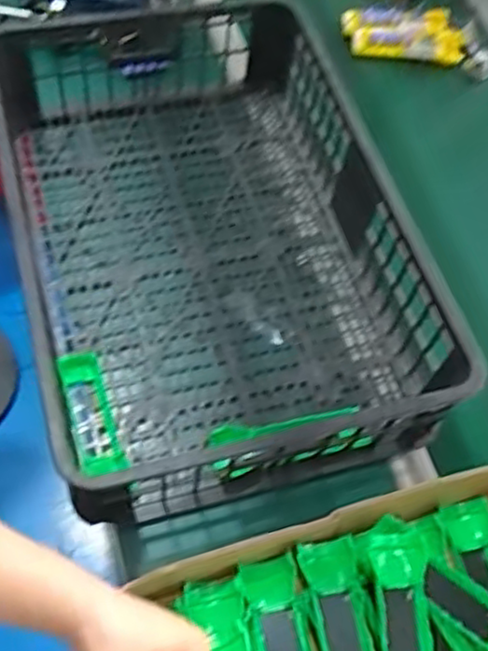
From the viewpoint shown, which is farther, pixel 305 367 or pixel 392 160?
pixel 392 160

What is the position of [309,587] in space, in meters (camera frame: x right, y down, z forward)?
(0.059, 0.237, 0.612)

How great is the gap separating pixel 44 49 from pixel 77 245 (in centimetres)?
26.8

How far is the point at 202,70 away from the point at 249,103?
8.1 cm

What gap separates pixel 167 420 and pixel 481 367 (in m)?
0.320

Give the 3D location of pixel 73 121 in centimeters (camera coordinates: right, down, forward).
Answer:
(-23.3, -27.7, 94.2)

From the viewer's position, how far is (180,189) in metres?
0.903

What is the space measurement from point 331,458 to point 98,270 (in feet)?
1.176

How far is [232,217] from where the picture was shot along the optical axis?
88.6 centimetres

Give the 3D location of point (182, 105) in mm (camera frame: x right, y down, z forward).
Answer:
(-86, -305, 970)

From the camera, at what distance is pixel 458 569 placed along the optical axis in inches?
25.04

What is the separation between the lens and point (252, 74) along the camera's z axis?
3.267 ft

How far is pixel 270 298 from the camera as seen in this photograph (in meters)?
0.827

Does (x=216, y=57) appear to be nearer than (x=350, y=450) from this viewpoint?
No

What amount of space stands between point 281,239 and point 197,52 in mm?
286

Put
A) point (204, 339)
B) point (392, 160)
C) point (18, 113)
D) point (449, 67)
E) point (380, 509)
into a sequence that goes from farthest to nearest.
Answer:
point (392, 160) → point (449, 67) → point (18, 113) → point (204, 339) → point (380, 509)

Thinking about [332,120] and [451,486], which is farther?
[332,120]

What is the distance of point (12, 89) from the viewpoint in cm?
91.5

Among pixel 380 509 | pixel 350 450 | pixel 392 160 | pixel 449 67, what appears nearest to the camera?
pixel 380 509

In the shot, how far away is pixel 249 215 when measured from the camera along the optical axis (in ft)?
2.926

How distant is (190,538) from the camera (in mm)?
675

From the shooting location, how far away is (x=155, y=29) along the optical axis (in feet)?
2.980

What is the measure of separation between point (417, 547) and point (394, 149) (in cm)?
76.7
